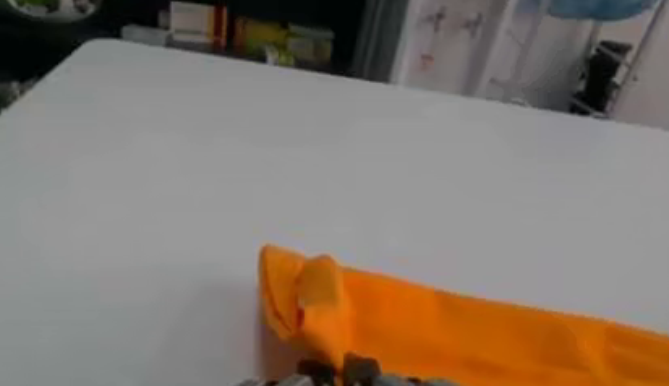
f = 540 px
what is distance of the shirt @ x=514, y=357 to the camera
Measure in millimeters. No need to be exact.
283

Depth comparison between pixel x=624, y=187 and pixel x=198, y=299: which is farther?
pixel x=624, y=187

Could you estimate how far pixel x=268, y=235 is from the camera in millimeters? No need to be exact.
338

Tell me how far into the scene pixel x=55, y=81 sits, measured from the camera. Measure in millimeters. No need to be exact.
477

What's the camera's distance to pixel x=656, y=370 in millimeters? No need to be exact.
293

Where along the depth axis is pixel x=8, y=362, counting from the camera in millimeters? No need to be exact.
221

